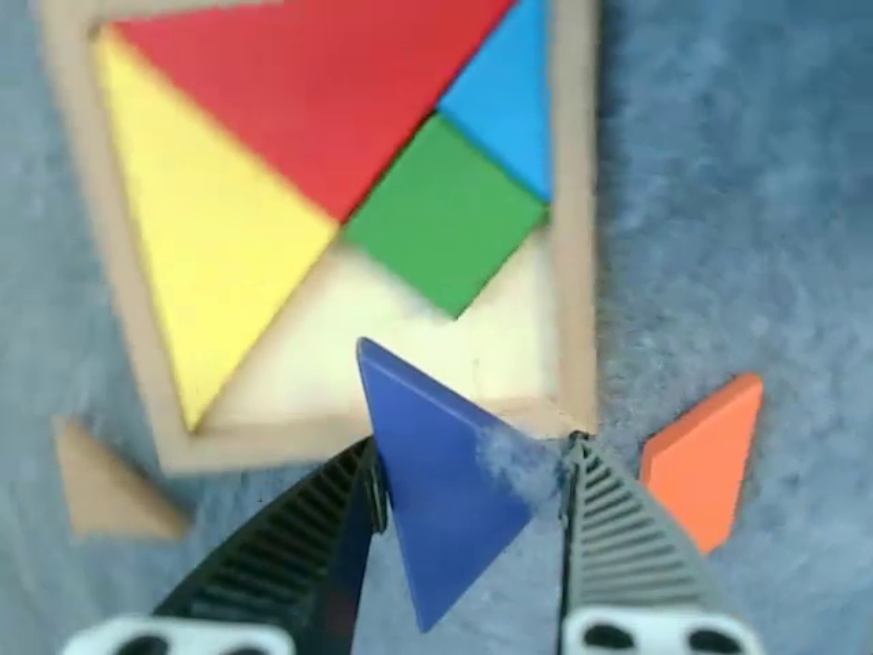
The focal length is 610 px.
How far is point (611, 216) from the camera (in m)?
0.152
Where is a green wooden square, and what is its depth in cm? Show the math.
Position in the image: (444, 219)
Opposite edges: (396, 273), (495, 159)
Span in the image = √((495 - 396)² + (273 - 159)²) = 151 px
Real span ≈ 3.6 cm
Distance from the camera = focal length × real span / span in the image = 610 × 3.6 / 151 = 14.5 cm
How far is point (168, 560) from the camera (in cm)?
20.7
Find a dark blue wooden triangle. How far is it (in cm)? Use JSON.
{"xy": [441, 513], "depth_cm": 12.0}
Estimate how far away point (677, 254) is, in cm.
15.5
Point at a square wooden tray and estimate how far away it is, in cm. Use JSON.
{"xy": [574, 205], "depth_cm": 14.5}
